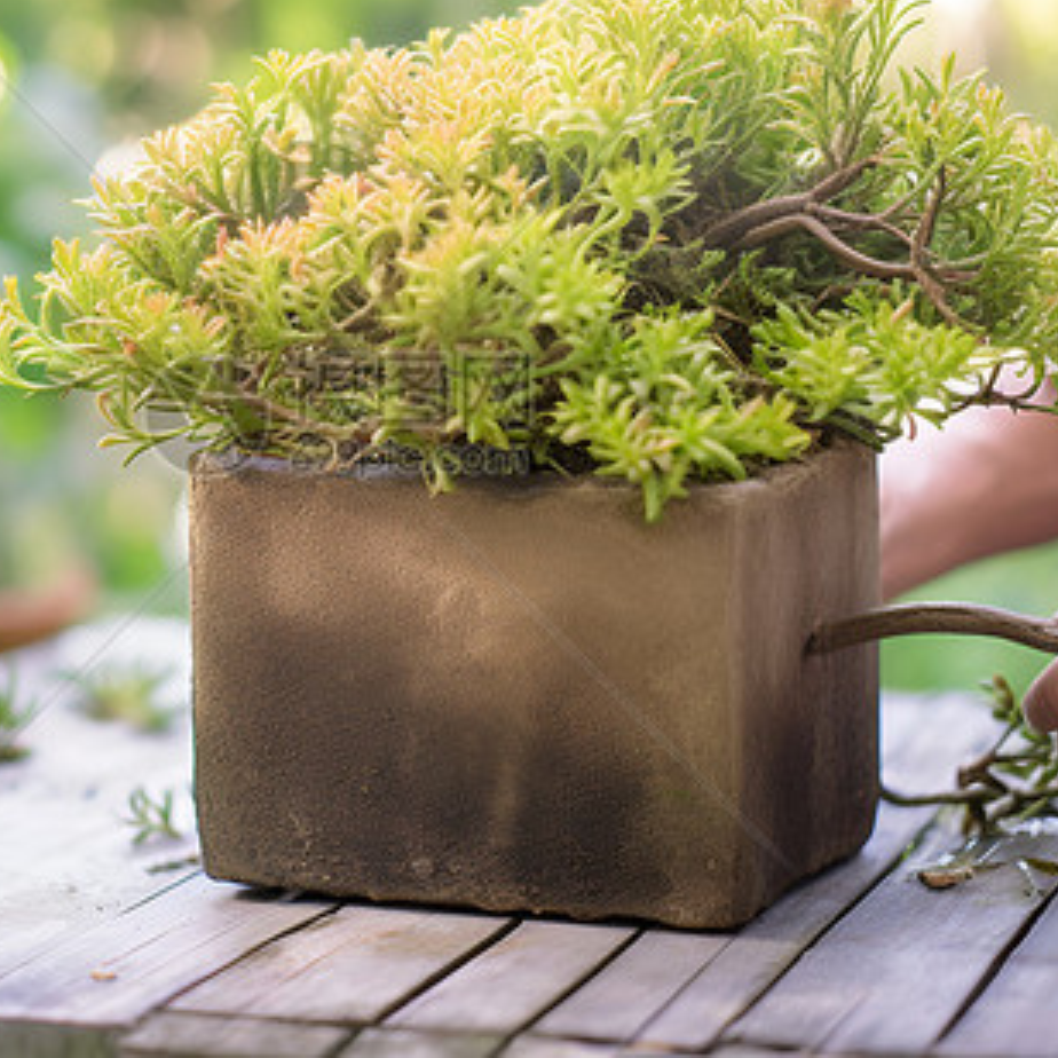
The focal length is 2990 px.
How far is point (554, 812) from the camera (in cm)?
107.8
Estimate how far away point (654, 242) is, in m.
1.073
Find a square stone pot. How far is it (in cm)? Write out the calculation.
Location: (534, 688)
Edge pixels: (197, 674), (877, 695)
Apparent size = sqrt((877 - 197)^2 + (695 - 674)^2) = 680 px
Real size ≈ 24.7 cm
Depth = focal length * real size / apparent size = 2990 * 24.7 / 680 = 108.6 cm
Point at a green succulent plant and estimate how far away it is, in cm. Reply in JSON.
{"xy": [592, 238], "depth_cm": 102.6}
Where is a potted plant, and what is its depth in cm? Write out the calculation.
Location: (565, 424)
Edge pixels: (204, 857), (946, 63)
Apparent size = sqrt((946 - 204)^2 + (857 - 63)^2) = 1087 px
Real size ≈ 39.3 cm
Depth = focal length * real size / apparent size = 2990 * 39.3 / 1087 = 108.1 cm
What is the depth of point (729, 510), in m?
1.044
